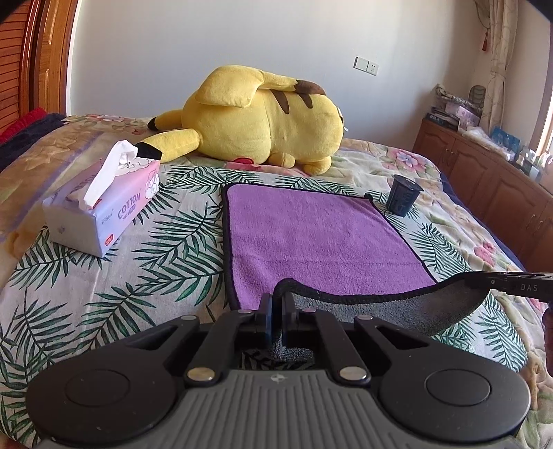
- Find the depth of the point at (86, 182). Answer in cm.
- 21.5 cm
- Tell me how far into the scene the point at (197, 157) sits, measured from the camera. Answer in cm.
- 48.2 cm
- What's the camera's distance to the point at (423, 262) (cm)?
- 34.6 cm
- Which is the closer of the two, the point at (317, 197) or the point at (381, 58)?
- the point at (317, 197)
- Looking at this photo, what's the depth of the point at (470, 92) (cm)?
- 133.8 cm
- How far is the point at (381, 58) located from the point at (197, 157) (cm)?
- 147.2 cm
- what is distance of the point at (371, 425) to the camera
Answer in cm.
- 4.1 cm
